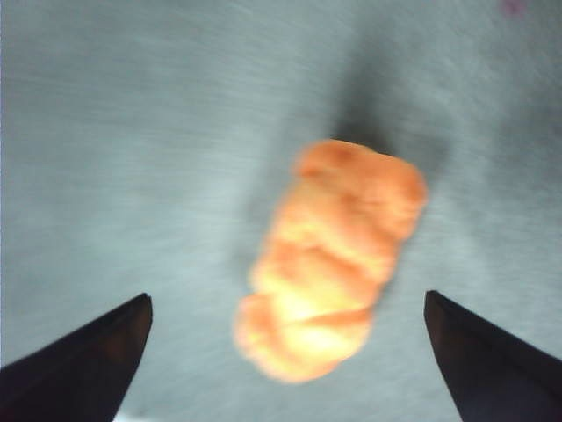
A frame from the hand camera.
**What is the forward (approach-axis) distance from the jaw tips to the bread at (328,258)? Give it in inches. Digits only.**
1.4

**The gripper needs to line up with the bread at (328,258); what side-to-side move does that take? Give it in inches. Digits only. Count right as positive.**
0.6

